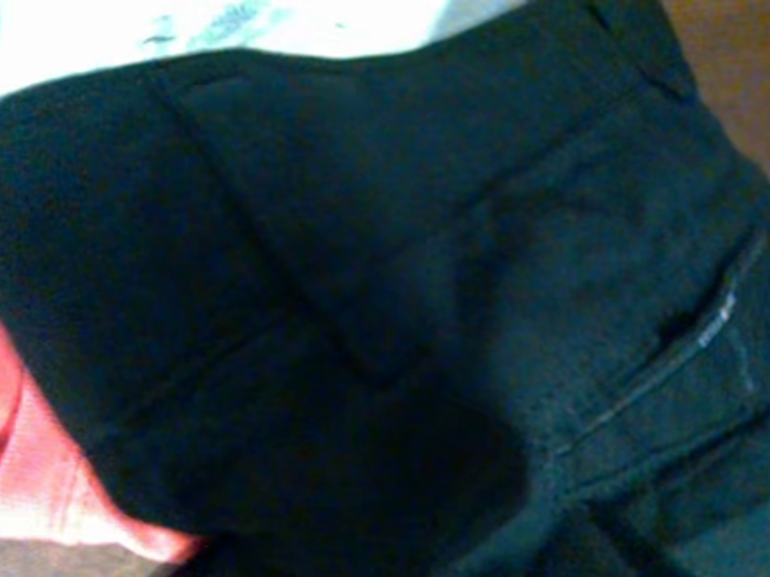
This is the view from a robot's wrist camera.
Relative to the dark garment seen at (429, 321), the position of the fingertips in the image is lower.
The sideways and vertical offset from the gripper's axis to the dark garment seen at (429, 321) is 2 millimetres to the right and 21 millimetres down.
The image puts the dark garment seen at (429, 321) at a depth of 217 millimetres.
